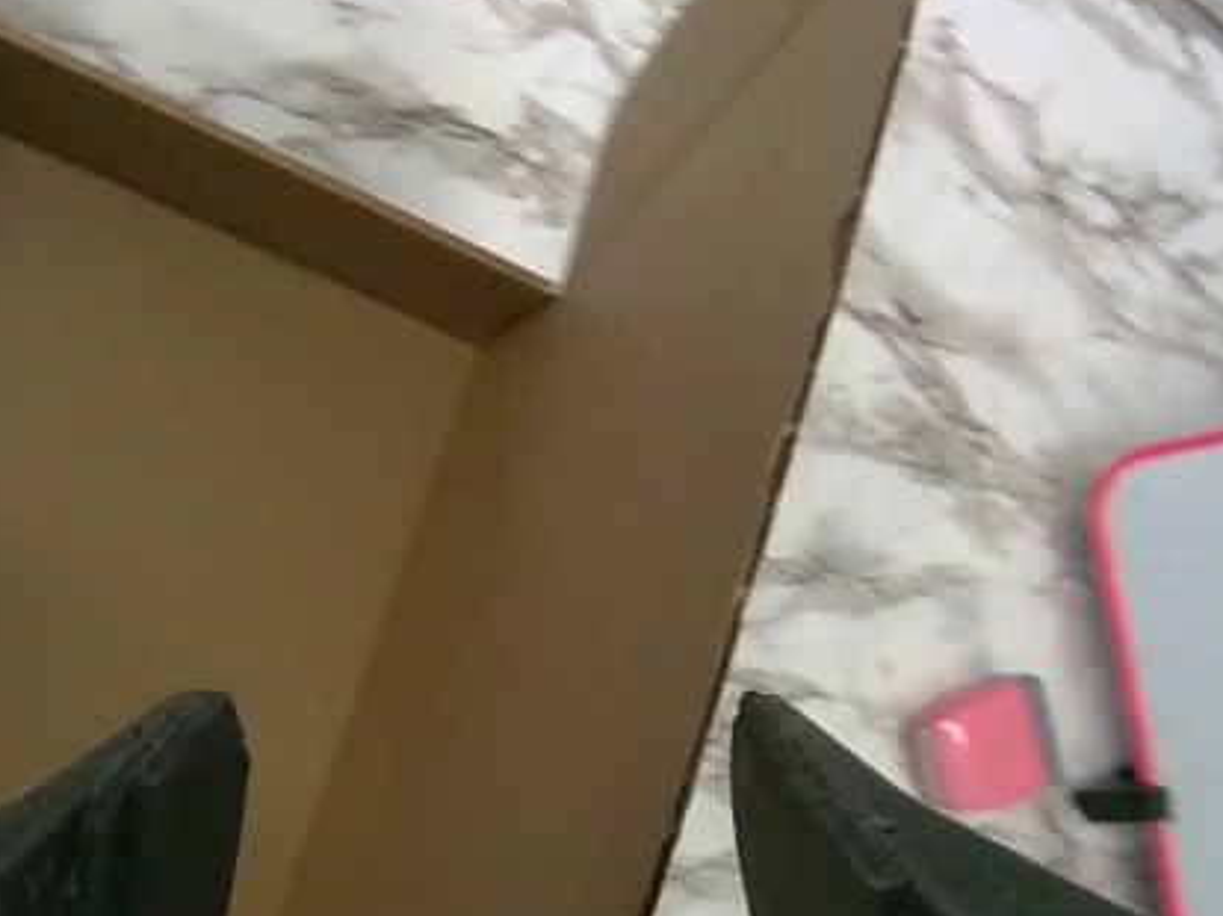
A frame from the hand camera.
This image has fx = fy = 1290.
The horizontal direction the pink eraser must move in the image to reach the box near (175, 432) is left.
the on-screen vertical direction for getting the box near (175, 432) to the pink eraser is down
